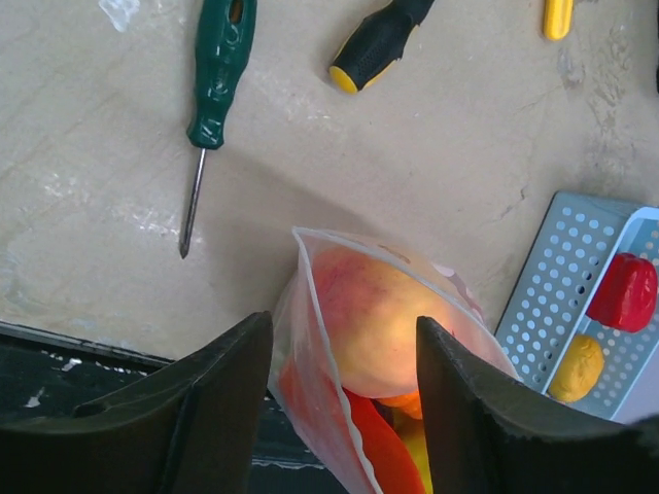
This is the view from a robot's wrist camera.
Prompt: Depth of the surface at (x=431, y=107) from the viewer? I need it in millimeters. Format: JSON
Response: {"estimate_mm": 320}

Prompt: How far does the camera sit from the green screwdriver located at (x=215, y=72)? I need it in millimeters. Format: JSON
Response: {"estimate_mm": 229}

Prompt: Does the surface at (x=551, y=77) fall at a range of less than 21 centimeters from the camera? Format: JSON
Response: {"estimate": false}

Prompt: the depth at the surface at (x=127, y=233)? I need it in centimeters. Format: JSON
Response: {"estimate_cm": 26.8}

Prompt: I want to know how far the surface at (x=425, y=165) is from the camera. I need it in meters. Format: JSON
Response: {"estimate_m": 0.341}

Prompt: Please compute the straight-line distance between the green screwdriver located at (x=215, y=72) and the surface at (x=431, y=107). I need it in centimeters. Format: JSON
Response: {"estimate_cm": 16.1}

